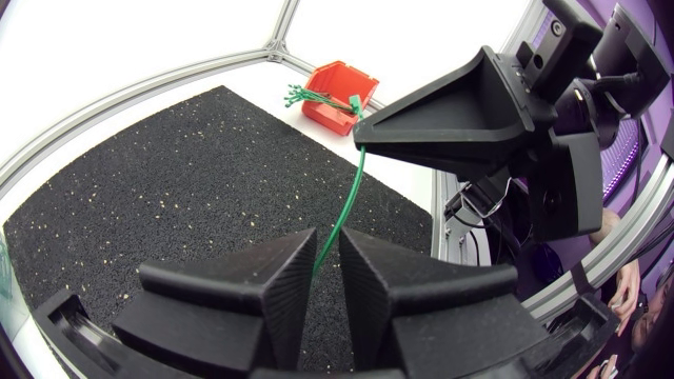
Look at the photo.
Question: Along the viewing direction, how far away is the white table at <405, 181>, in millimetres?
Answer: 555 millimetres

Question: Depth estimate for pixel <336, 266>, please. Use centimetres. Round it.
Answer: 31 centimetres

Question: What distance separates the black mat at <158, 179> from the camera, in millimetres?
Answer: 288 millimetres

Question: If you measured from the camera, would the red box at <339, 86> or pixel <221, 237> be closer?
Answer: Pixel <221, 237>

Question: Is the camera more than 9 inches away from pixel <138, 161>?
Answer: Yes

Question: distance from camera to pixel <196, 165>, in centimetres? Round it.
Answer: 34 centimetres

